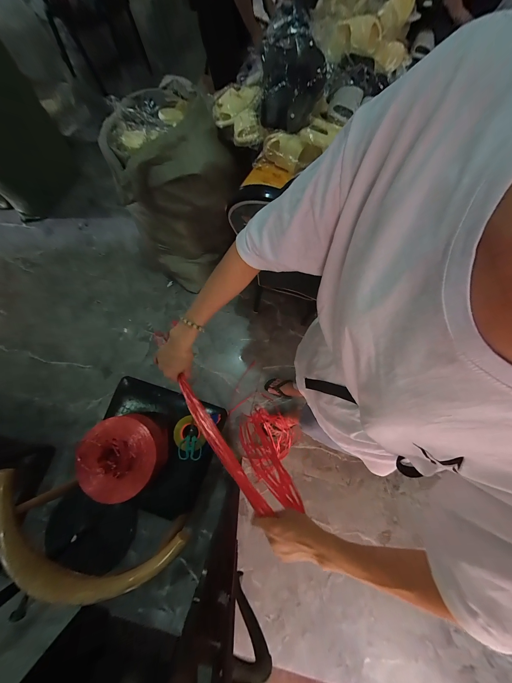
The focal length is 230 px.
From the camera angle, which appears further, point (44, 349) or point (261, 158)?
point (44, 349)

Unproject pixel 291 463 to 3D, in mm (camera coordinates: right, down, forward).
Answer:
(187, 642, 1215)

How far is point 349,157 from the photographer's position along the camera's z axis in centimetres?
21.8

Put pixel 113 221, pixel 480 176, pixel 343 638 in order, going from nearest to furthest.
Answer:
pixel 480 176 < pixel 343 638 < pixel 113 221

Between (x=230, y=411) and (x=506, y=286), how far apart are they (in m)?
1.25

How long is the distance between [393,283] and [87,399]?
5.067ft

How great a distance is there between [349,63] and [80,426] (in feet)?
6.46

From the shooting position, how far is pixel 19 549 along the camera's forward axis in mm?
508

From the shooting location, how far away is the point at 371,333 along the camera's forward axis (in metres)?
0.24

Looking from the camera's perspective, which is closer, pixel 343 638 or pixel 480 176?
pixel 480 176

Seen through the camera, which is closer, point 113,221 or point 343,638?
point 343,638

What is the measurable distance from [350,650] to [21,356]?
2.18 meters

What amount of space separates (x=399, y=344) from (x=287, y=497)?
1.754 ft

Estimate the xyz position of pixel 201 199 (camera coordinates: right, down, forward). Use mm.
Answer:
(-246, -641, 1045)

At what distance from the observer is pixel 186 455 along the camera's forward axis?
2.680ft

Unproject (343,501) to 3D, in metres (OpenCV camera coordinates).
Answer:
(0.453, 0.827, 1.199)

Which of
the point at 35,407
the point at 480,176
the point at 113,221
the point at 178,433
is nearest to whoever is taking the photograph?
the point at 480,176

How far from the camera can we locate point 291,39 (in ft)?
2.40

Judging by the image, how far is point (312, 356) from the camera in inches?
20.77

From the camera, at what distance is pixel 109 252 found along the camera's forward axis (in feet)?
5.39

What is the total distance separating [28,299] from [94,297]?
0.40m

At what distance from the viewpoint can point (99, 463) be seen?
0.75 meters

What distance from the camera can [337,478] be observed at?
118.8 centimetres
